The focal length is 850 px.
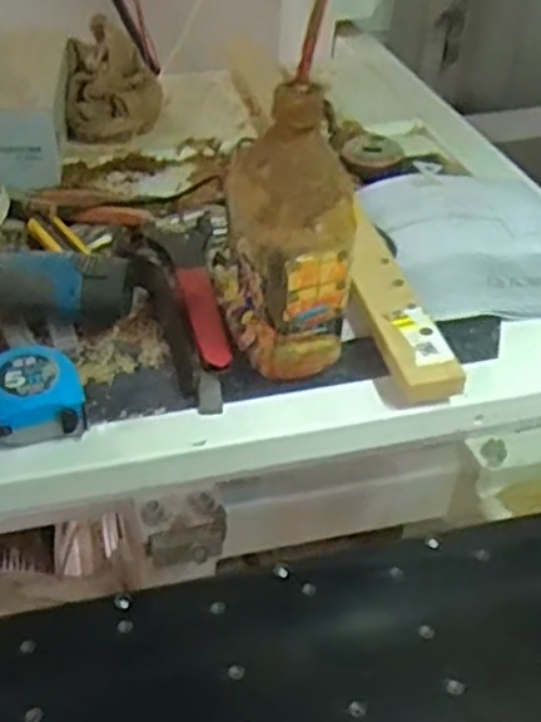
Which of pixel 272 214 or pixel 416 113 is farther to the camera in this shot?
pixel 416 113

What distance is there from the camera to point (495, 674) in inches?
23.42

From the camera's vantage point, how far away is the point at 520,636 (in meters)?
0.62

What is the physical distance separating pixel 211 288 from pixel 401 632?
29.6cm

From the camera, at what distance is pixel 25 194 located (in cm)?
78.7

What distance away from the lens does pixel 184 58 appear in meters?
1.32

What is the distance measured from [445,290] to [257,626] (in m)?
0.29

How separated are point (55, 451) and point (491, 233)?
16.97 inches

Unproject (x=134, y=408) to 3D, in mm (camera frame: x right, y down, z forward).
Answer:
(-96, 33, 596)

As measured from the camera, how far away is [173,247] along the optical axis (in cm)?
73.0

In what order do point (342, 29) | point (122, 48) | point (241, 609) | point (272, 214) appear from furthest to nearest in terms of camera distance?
point (342, 29), point (122, 48), point (241, 609), point (272, 214)

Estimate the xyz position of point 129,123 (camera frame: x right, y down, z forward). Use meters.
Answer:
(-0.146, -0.245, 0.884)

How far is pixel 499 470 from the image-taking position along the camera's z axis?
3.458 ft

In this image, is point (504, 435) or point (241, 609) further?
point (504, 435)

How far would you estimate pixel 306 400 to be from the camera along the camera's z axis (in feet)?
2.00

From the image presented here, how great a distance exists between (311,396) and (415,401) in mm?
71

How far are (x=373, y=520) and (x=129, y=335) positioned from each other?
1.982 feet

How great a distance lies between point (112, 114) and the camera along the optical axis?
0.87 meters

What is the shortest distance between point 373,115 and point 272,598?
59.7 cm

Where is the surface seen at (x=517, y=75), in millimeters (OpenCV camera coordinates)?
(396, -459, 1457)

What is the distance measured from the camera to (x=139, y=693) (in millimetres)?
564

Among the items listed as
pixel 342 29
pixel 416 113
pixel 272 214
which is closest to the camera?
pixel 272 214

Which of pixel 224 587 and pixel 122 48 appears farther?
pixel 122 48
